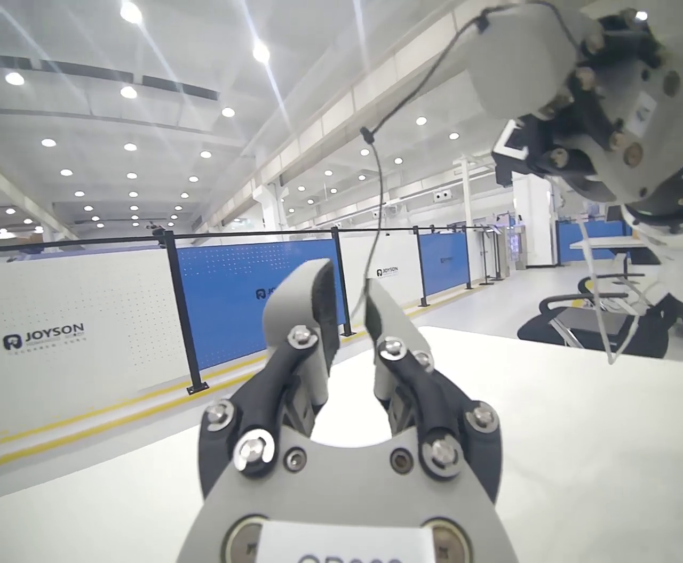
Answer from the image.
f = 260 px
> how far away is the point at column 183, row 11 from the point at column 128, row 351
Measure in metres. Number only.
3.93
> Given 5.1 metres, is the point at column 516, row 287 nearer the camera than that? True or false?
True.
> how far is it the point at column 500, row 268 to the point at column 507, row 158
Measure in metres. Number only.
4.82
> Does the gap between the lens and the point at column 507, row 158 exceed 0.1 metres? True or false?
True.
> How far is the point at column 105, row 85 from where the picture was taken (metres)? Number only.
3.26
